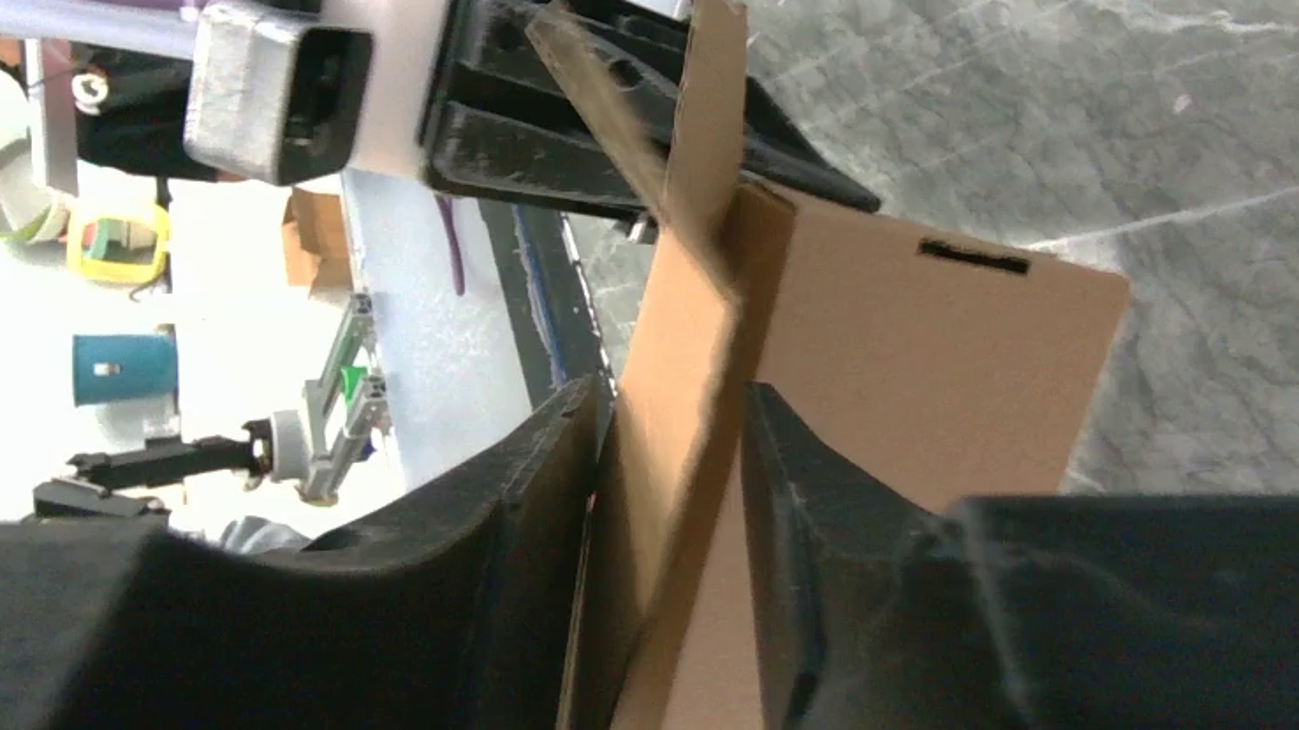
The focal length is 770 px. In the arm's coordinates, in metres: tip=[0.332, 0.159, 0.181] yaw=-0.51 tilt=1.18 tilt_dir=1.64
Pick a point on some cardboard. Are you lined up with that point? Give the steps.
Cardboard: pixel (926, 335)
Spot straight below the gripper: (836, 386)
Error right in the picture ≈ 0.011 m
Error up in the picture ≈ 0.012 m
Picture right, in the arm's axes = (cos(yaw), sin(yaw)) = (cos(-0.51), sin(-0.51)) = (0.873, -0.488)
Picture up, in the arm's axes = (-sin(yaw), cos(yaw)) = (0.488, 0.873)
Move = error right * picture right + error up * picture up = 0.011 * (0.873, -0.488) + 0.012 * (0.488, 0.873) = (0.015, 0.005) m
Target = tip + move = (0.332, 0.159) + (0.015, 0.005) = (0.347, 0.164) m
Length of the move = sqrt(0.015^2 + 0.005^2) = 0.016 m
Lined up (within 0.02 m)? 0.016 < 0.02, so yes
